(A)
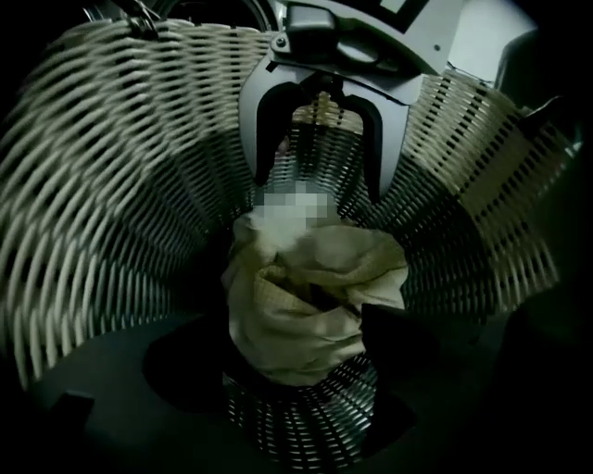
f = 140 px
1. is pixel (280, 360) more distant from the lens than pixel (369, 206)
no
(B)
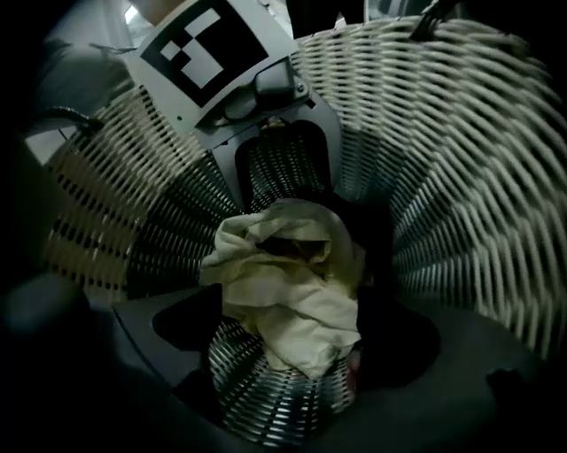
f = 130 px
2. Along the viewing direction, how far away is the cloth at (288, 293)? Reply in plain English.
Depth: 176 mm.
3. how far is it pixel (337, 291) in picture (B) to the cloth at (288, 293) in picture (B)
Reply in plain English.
I get 82 mm.
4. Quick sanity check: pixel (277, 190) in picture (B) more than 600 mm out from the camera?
no
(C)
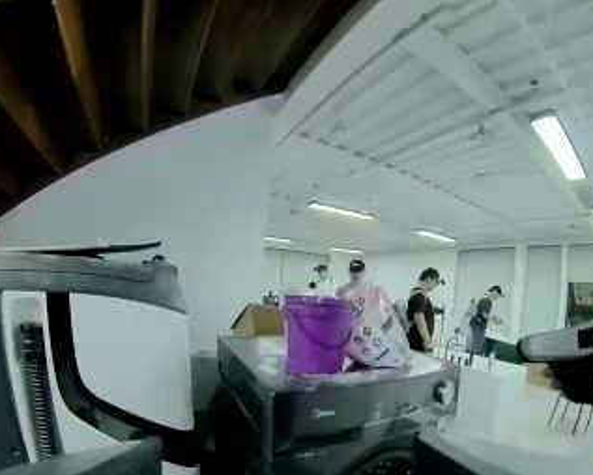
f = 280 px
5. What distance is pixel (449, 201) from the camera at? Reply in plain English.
4147 mm, roughly.
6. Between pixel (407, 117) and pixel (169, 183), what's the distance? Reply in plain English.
Close to 2055 mm.
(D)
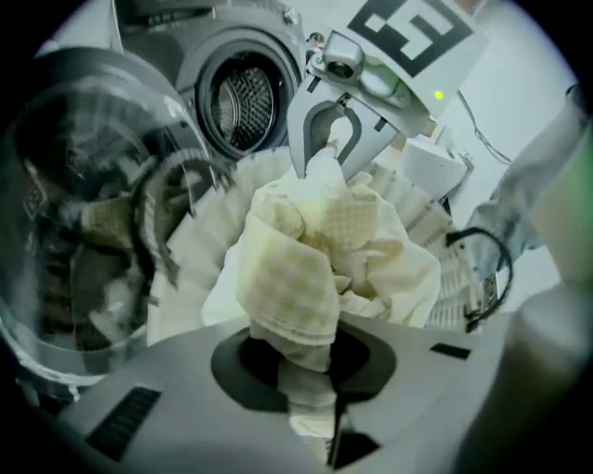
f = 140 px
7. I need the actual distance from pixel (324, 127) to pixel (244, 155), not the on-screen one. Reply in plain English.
Just about 356 mm.
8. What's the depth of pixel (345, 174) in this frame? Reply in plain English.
The depth is 117 mm.
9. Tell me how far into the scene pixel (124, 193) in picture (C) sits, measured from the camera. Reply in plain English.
Pixel (124, 193) in picture (C) sits about 1574 mm away.
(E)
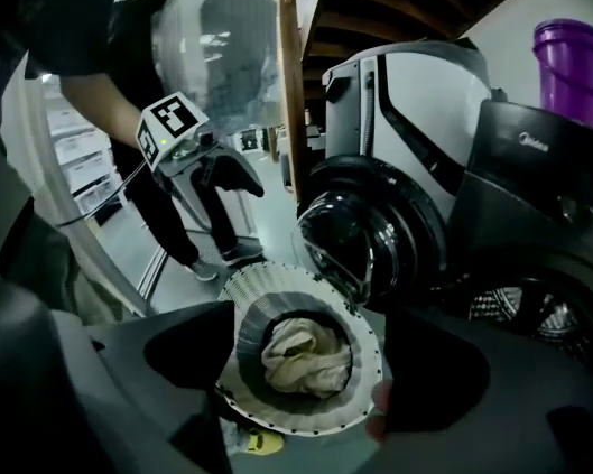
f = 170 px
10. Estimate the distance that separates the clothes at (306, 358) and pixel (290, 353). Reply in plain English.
Roughly 70 mm in a straight line.
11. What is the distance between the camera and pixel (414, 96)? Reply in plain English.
323 mm or so.
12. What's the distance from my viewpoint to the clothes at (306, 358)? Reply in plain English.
About 508 mm.
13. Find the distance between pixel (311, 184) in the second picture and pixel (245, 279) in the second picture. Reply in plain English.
My estimate is 237 mm.
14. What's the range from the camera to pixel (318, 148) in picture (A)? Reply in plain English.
It's 222 mm away.
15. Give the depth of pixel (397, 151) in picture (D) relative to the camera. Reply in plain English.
1757 mm.
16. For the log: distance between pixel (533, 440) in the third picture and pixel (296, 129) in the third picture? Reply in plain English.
That's roughly 3709 mm.
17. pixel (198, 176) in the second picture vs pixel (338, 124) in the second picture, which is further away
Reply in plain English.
Pixel (198, 176) in the second picture is the more distant one.
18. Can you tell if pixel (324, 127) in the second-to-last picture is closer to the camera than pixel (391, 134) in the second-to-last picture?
no
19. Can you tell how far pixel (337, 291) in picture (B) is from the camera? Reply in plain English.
I'd estimate 195 mm.
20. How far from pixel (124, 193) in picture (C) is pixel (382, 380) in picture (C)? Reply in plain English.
I'd say 1710 mm.
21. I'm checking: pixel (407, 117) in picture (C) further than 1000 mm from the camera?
yes
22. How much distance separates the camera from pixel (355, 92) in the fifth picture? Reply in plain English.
474 mm or so.
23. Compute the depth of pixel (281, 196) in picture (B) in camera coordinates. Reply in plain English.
I'd estimate 338 mm.
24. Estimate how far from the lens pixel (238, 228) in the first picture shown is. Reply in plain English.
257 mm from the camera.
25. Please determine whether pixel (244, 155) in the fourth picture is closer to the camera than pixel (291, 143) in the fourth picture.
no
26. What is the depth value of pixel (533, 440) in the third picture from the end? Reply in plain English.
I'd say 1814 mm.
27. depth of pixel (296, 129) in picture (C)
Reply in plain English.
The camera is 2413 mm from pixel (296, 129) in picture (C).
